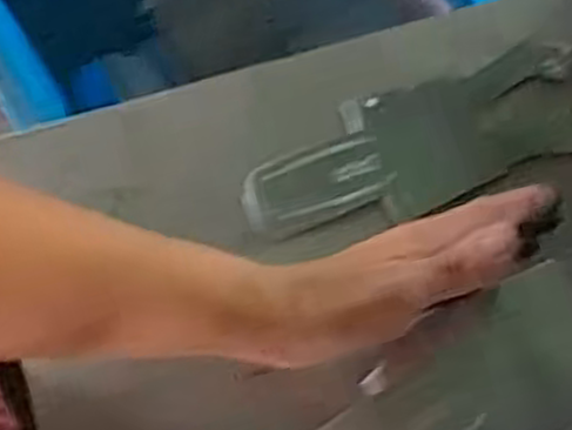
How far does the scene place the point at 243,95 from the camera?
0.508 m

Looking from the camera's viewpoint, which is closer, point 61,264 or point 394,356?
point 61,264

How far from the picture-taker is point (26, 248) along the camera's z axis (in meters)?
0.343

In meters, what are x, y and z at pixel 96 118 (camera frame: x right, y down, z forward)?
(-0.103, -0.053, 0.514)

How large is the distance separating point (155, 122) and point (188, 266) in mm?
170

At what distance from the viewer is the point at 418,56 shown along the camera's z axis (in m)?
0.503

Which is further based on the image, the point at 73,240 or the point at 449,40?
the point at 449,40

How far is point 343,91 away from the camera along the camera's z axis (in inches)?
19.81

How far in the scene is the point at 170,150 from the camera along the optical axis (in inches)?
19.82

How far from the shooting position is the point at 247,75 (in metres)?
0.512

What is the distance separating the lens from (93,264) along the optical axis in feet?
1.148

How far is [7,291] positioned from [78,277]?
0.081ft

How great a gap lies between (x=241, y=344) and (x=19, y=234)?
9.3 centimetres

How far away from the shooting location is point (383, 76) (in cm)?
50.3

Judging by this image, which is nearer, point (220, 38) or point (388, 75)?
point (388, 75)

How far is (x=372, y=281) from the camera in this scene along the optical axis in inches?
13.74

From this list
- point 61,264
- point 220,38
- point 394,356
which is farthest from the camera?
point 220,38

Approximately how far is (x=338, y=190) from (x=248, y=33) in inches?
8.49

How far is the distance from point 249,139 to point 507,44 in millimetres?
154

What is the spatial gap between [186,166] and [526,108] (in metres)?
0.190

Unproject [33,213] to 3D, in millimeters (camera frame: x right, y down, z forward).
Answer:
(-92, 0, 347)

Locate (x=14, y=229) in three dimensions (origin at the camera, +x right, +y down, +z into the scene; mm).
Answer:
(-97, 6, 343)

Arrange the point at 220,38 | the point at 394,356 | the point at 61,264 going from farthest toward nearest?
the point at 220,38, the point at 394,356, the point at 61,264
